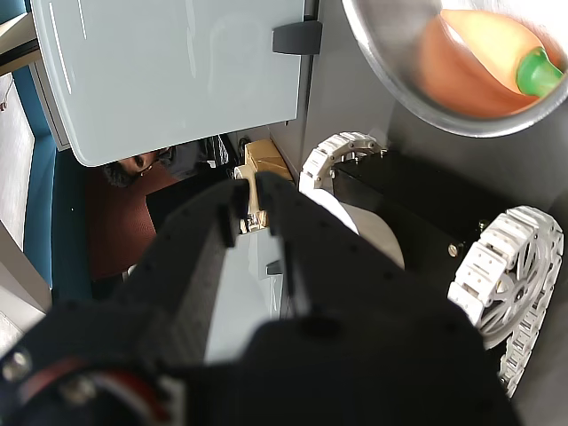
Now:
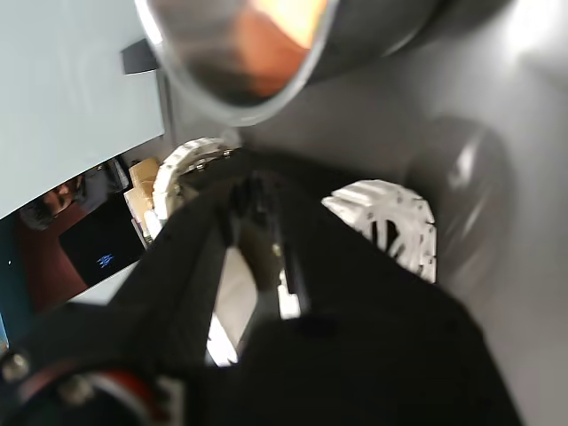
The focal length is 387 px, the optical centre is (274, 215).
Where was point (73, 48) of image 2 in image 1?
[227, 12]
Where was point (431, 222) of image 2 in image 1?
[561, 254]
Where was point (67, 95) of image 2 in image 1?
[211, 57]
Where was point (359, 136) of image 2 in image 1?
[517, 166]
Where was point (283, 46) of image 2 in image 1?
[472, 70]
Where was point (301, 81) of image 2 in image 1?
[543, 116]
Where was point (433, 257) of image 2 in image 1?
[553, 285]
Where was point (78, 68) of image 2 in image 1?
[228, 34]
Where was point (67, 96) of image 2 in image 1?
[211, 58]
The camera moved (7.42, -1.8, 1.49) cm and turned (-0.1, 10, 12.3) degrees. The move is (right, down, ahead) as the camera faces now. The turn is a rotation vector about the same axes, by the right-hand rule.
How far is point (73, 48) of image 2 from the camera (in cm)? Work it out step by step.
Same point in image 1: (227, 12)
Lens distortion: too large to triangulate
Depth ≈ 40.8 cm
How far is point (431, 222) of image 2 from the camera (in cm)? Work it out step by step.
Same point in image 1: (561, 254)
Lens distortion: too large to triangulate
Depth ≈ 24.1 cm
